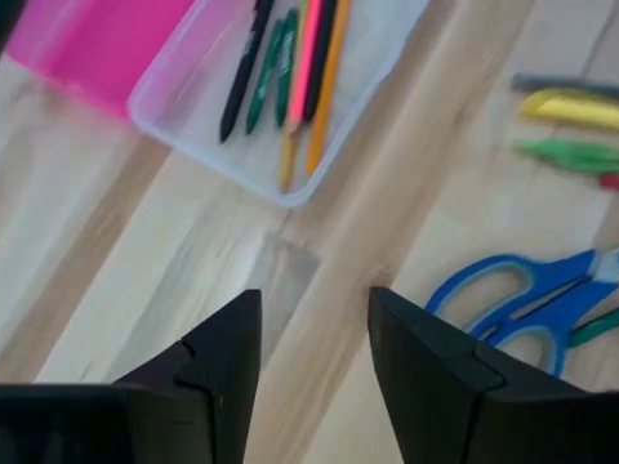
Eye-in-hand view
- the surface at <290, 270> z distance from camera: 10 inches
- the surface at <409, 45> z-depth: 11 inches
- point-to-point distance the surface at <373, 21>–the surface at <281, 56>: 3 inches
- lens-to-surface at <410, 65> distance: 11 inches
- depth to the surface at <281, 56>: 11 inches
